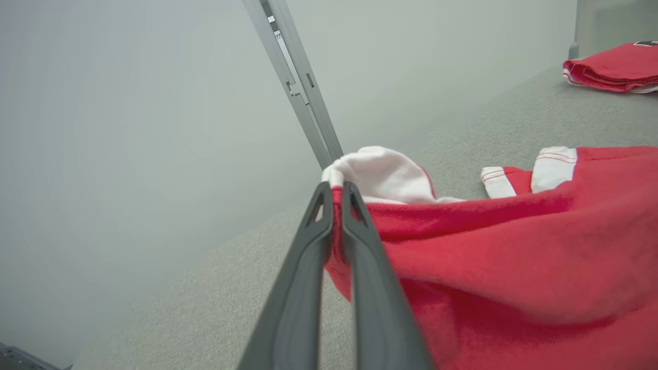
**I want the one farther from the camera, the surface at 502,187 or the surface at 320,13.**
the surface at 320,13

**Ranking the surface at 517,31 and the surface at 254,129 by distance from the camera, which comes out farther?**
the surface at 517,31

**Camera-to-surface at 250,24 range? Measure in cm. Round it. Don't use digits.**
fifty-four centimetres

**Which has the larger depth value, the surface at 265,72 or the surface at 600,98?**
the surface at 265,72

